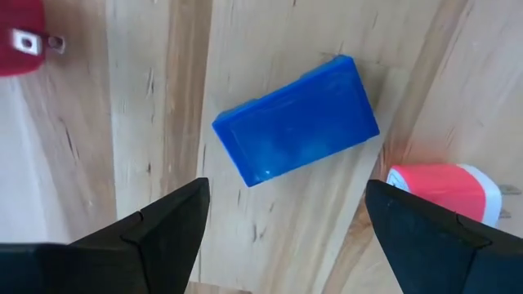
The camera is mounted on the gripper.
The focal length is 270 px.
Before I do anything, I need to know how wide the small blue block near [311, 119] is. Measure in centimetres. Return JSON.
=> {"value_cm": 3.3}
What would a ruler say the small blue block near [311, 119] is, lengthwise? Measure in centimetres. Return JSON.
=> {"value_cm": 5.9}
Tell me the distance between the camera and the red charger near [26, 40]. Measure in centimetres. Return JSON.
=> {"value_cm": 9.5}
